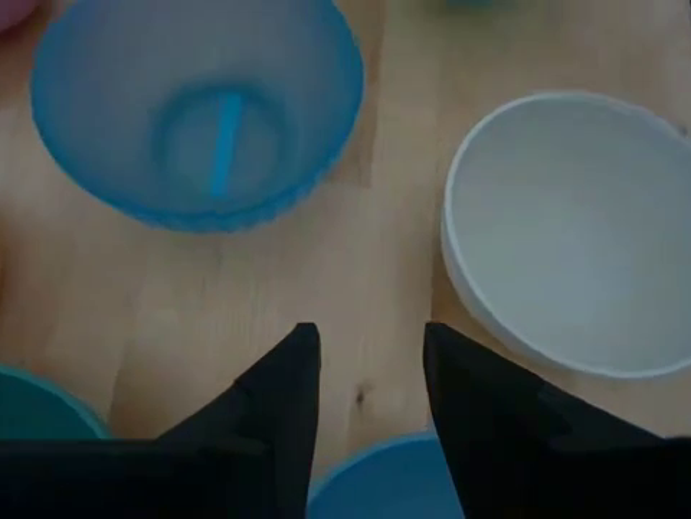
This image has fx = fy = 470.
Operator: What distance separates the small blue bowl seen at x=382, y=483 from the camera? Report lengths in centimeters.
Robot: 21.3 centimeters
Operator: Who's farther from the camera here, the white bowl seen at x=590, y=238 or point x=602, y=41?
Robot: Point x=602, y=41
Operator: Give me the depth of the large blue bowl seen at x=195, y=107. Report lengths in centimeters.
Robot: 30.9 centimeters
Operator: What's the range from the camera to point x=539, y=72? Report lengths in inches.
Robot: 13.9 inches
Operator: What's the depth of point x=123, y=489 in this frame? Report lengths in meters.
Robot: 0.035 meters
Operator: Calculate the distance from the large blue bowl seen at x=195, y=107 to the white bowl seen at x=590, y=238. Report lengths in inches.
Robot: 10.6 inches
